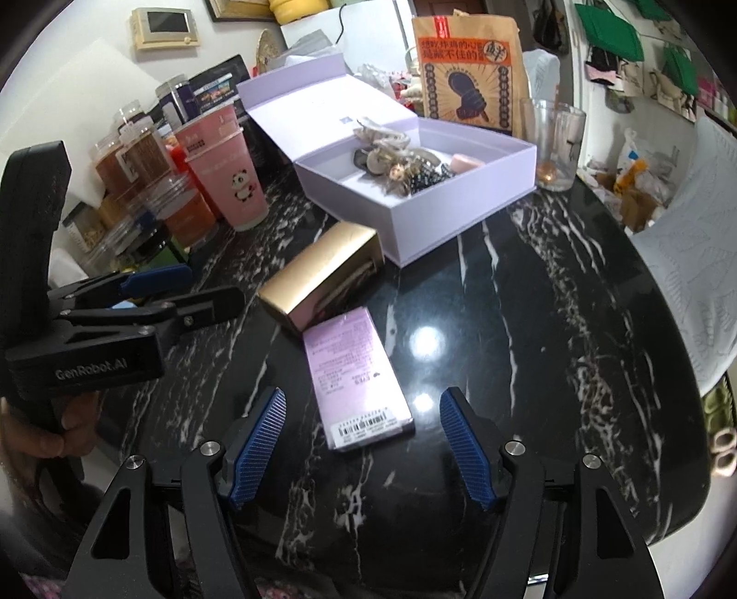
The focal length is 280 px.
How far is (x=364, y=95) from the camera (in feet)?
1.289

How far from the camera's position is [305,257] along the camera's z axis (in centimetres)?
21.4

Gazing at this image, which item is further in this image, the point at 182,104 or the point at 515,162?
the point at 182,104

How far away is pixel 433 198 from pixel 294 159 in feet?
0.746

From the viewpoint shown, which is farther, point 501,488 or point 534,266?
point 534,266

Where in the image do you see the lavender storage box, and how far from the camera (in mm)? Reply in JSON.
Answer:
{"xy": [461, 221], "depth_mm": 248}

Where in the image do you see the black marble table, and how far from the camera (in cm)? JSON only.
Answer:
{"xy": [576, 350], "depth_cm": 15.5}

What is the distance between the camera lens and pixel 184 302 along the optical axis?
0.119 meters

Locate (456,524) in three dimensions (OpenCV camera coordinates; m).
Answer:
(0.050, 0.112, 0.115)

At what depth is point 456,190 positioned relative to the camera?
221mm

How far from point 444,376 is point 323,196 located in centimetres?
24.9

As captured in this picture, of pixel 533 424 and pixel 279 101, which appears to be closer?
pixel 533 424

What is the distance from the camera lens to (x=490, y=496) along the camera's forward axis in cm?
6.0

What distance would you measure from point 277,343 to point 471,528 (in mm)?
192

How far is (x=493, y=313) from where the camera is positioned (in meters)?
0.192

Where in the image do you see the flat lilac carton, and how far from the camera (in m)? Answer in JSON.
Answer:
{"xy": [357, 376], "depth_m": 0.169}

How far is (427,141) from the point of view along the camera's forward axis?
15.56 inches

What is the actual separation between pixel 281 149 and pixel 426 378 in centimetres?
36.3

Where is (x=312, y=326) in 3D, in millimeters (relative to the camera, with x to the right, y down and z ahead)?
(-38, 9, 211)

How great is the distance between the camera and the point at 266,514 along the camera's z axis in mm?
138
